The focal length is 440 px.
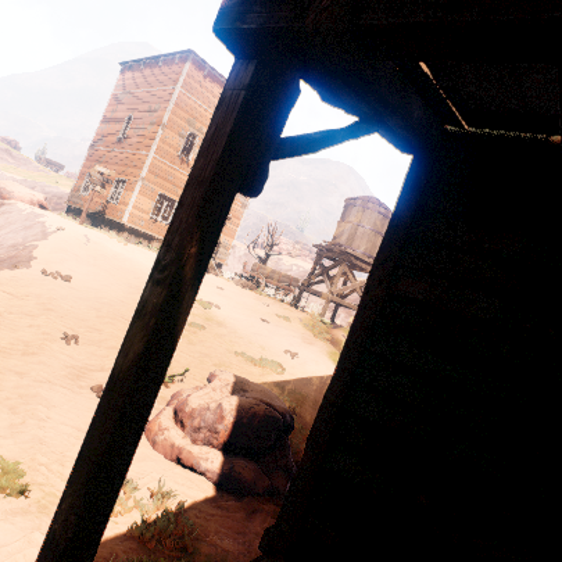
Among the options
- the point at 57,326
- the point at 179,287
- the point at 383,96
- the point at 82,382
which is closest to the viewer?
the point at 179,287

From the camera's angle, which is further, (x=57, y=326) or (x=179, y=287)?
(x=57, y=326)

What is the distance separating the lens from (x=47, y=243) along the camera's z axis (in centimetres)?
1453

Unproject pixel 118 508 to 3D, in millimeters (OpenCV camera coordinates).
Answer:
(-1705, 2360, 4654)

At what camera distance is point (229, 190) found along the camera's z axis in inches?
68.2

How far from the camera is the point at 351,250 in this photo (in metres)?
21.1

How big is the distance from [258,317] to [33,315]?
9.72 metres

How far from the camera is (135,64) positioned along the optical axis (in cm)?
2804

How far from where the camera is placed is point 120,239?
19.2 metres

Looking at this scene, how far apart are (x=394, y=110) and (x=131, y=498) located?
4733mm

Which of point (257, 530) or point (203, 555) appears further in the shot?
point (257, 530)

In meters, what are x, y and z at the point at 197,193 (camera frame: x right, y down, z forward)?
(-0.32, -0.34, 1.67)

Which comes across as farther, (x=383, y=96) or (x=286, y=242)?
(x=286, y=242)

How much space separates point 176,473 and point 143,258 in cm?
1377

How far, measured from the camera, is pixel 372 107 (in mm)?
2444

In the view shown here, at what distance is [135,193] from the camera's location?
77.7 feet

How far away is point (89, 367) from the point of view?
837cm

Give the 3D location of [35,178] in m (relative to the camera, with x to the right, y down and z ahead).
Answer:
(-28.99, -12.15, 50.51)

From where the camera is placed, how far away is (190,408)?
6862mm

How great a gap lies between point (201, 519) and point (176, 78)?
24.3 m

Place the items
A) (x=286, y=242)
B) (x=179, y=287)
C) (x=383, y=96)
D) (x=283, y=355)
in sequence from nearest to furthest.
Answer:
(x=179, y=287)
(x=383, y=96)
(x=283, y=355)
(x=286, y=242)

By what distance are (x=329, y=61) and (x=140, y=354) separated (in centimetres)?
120

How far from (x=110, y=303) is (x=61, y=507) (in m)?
11.3
